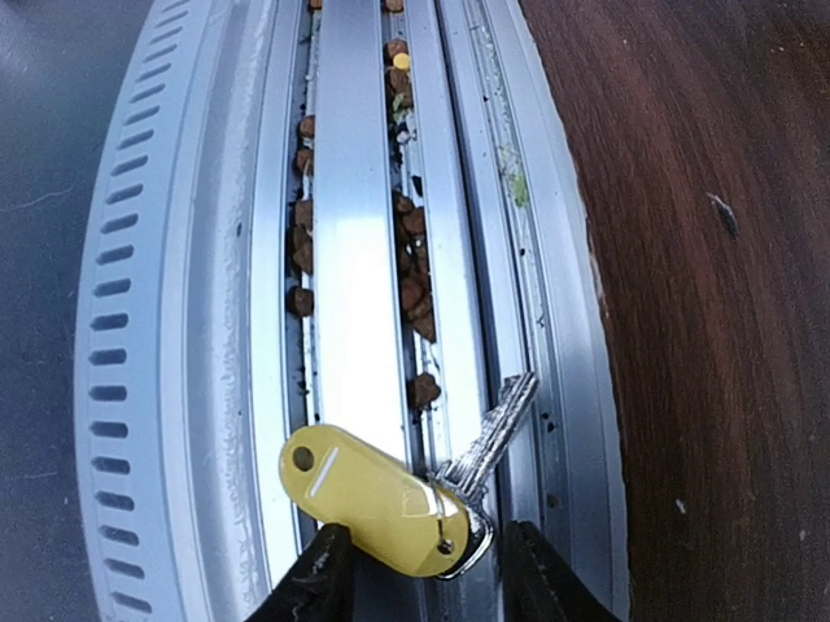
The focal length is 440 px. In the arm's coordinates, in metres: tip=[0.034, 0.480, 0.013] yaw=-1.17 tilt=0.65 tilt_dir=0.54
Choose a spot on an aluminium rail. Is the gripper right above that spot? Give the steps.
Aluminium rail: pixel (350, 259)
Where the gripper would land: (428, 543)
Gap right in the picture ≈ -0.019 m
Gap up in the picture ≈ 0.069 m
Picture right, in the arm's axes = (cos(yaw), sin(yaw)) = (cos(-1.17), sin(-1.17)) = (0.390, -0.921)
Picture up, in the arm's axes = (-sin(yaw), cos(yaw)) = (0.921, 0.390)
Move = gap right × picture right + gap up × picture up = -0.019 × (0.390, -0.921) + 0.069 × (0.921, 0.390) = (0.056, 0.044) m
New position = tip + move = (0.034, 0.480) + (0.056, 0.044) = (0.090, 0.524) m
Length of the move = √(0.056² + 0.044²) = 0.071 m
Lined up (within 0.02 m)? 0.071 ≥ 0.02, so no
